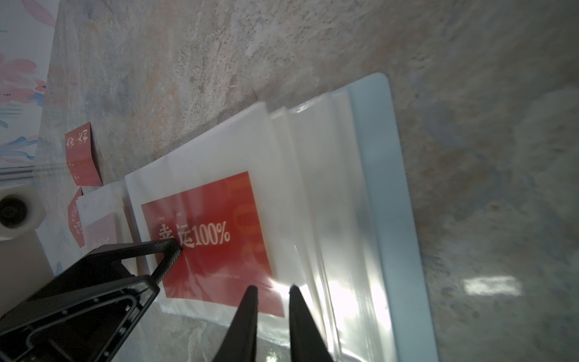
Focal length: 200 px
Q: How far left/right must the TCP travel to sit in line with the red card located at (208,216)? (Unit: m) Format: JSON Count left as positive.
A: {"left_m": 0.058}
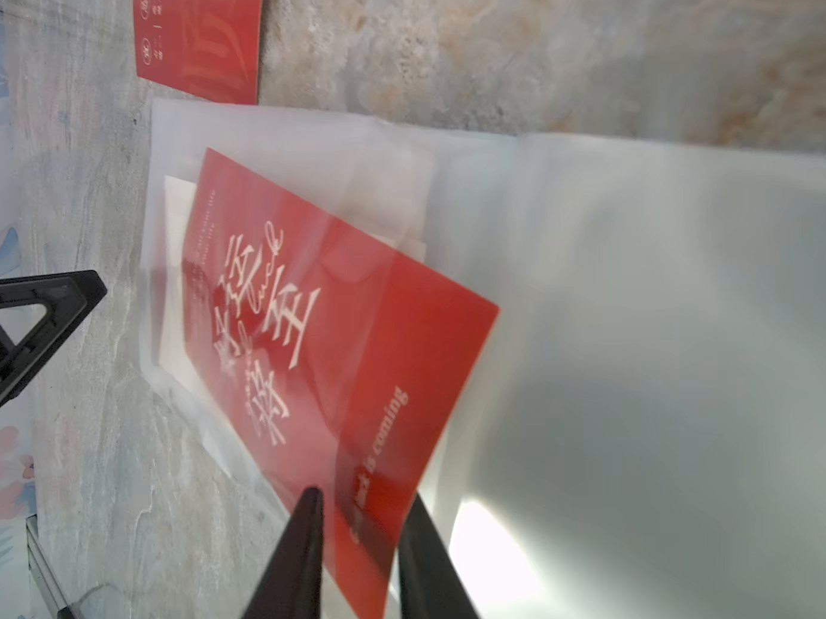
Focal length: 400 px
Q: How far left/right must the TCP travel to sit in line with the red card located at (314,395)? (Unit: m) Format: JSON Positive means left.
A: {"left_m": 0.015}
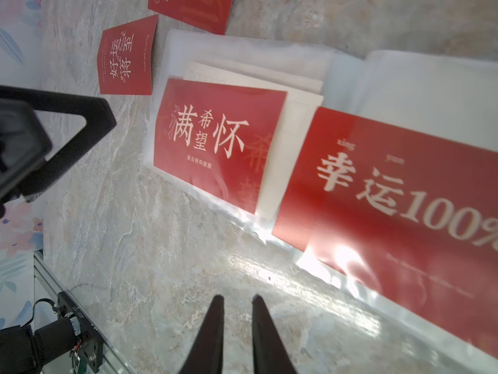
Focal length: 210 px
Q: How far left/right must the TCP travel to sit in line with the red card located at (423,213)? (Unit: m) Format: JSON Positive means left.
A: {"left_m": -0.109}
